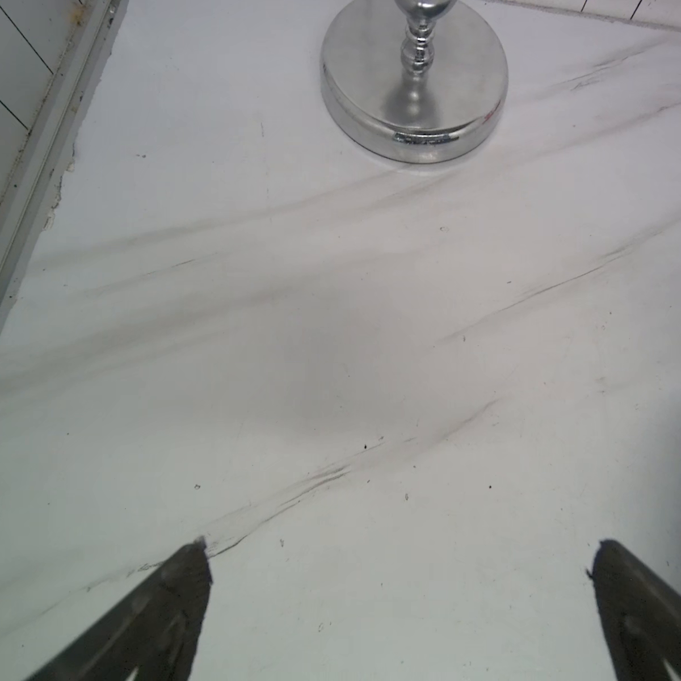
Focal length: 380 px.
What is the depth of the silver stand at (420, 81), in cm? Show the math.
Real span ≈ 14.2 cm
Edges: (322, 81), (507, 81)
Apparent span = 507 − 322 = 185 px
Depth = focal length × real span ÷ apparent span = 380 × 14.2 ÷ 185 = 29.2 cm
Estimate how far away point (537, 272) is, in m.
0.269
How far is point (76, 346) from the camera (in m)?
0.227
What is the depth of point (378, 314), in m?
0.250
